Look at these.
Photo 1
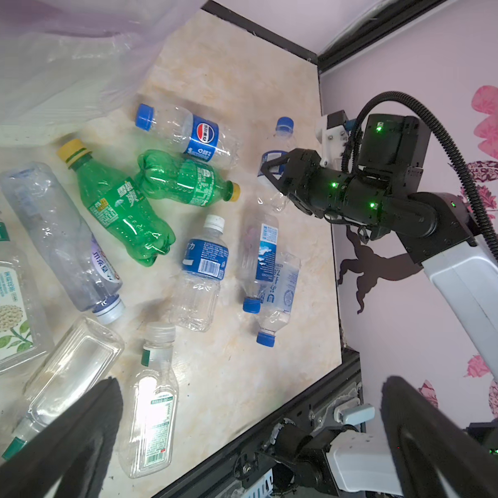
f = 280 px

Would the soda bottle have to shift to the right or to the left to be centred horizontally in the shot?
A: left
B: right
B: right
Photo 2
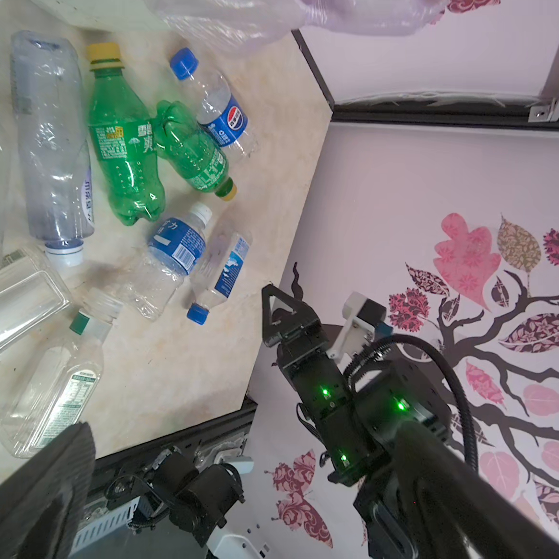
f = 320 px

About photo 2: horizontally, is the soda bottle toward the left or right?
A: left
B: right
A: left
